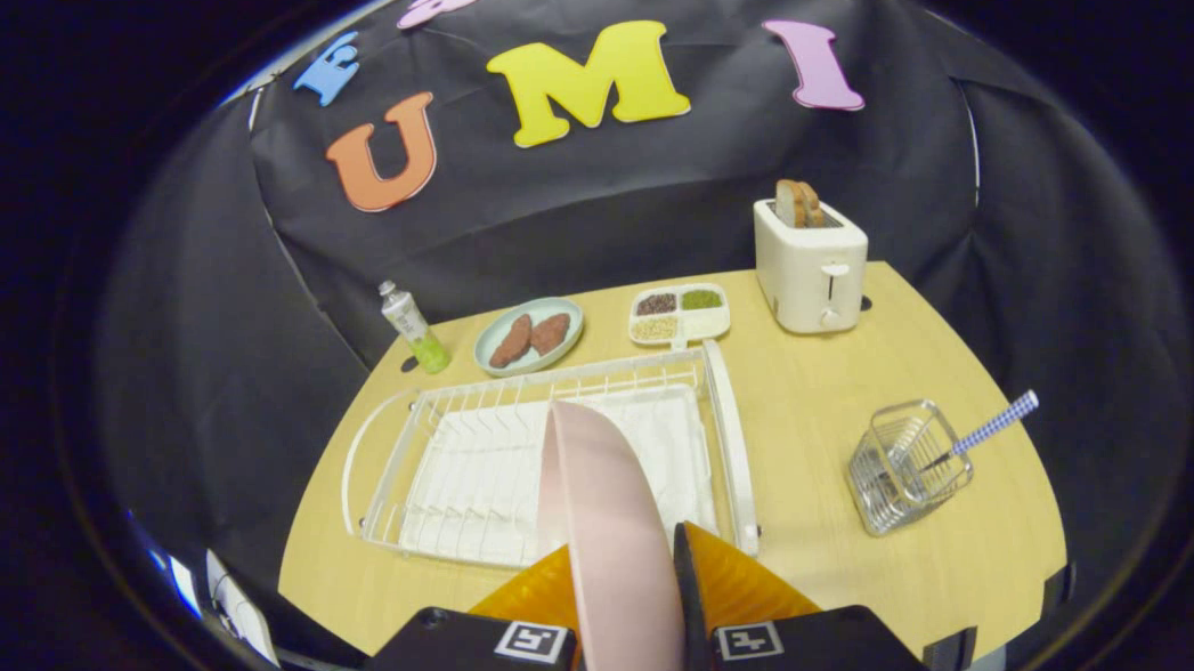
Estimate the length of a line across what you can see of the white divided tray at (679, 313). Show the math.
True size ≈ 16.6 cm
Edges: (627, 322), (729, 311)
Size in pixels = √((729 - 627)² + (322 - 311)²) = 103 px
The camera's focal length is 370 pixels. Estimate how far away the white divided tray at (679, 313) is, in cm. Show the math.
Depth = focal length × true size / size in pixels = 370 × 16.6 / 103 = 59.6 cm
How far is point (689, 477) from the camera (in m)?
0.364
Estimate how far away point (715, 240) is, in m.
0.711
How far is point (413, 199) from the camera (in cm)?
57.7
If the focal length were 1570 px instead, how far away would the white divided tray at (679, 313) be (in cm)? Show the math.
Depth = focal length × true size / size in pixels = 1570 × 16.6 / 103 = 253.0 cm
